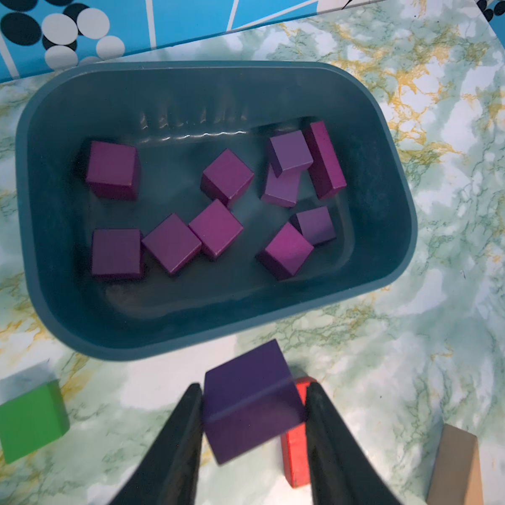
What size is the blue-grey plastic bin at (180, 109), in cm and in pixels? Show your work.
Physical span ≈ 24.8 cm
Edge pixels: (21, 235), (392, 140)
Span in the image = sqrt((392 - 21)^2 + (235 - 140)^2) = 383 px
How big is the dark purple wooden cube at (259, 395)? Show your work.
Physical span ≈ 3.1 cm
Edge pixels: (202, 423), (293, 379)
Span in the image = sqrt((293 - 202)^2 + (423 - 379)^2) = 101 px
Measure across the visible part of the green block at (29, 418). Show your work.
Physical span ≈ 3.1 cm
Edge pixels: (19, 396), (43, 446)
Span in the image = sqrt((43 - 19)^2 + (446 - 396)^2) = 55 px
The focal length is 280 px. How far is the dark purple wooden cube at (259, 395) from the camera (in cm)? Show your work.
Distance from the camera = focal length * physical span / span in the image = 280 * 3.1 / 101 = 8.6 cm
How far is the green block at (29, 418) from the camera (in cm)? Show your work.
Distance from the camera = focal length * physical span / span in the image = 280 * 3.1 / 55 = 15.8 cm
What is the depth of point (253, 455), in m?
0.205
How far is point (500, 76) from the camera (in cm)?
38.9
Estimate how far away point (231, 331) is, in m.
0.157
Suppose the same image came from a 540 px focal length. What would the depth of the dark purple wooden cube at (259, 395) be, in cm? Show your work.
Distance from the camera = focal length * physical span / span in the image = 540 * 3.1 / 101 = 16.6 cm
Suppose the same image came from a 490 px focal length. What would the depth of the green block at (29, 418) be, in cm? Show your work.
Distance from the camera = focal length * physical span / span in the image = 490 * 3.1 / 55 = 27.6 cm
